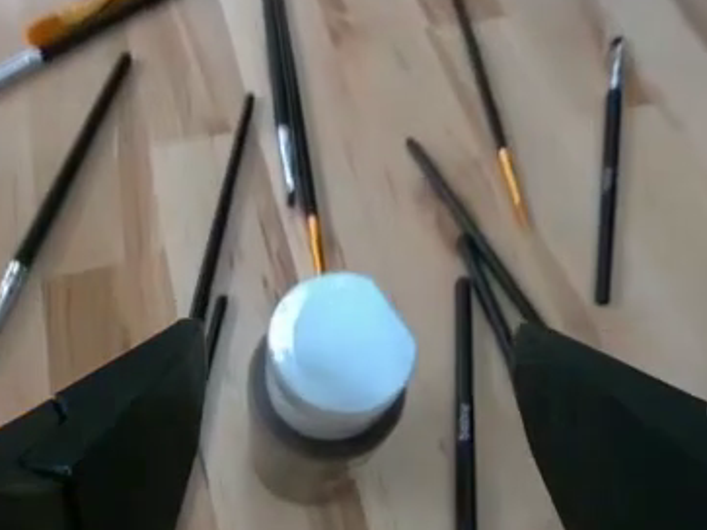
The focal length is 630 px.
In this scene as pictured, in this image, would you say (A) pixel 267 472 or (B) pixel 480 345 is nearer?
(A) pixel 267 472

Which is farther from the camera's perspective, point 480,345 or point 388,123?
point 388,123

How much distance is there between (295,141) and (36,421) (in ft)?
0.638

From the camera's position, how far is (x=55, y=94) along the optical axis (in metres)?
0.249

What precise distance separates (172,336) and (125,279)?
0.429 feet

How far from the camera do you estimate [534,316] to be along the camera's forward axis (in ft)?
0.752

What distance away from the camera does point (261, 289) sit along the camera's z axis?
223 millimetres

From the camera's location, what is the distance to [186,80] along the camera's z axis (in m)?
0.261

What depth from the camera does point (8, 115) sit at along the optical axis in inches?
9.50

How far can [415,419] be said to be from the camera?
0.687 ft

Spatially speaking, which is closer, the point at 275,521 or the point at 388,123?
the point at 275,521

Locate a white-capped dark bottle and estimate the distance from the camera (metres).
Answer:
(334,375), 0.110 metres

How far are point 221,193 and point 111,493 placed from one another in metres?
0.177

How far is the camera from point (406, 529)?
194 millimetres

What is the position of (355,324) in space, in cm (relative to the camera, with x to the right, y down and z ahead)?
(0.0, 1.1, 11.5)

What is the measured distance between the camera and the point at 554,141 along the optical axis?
0.272 meters

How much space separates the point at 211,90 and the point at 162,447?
0.673ft

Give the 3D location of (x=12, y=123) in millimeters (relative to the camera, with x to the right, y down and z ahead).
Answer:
(-136, -56, 240)
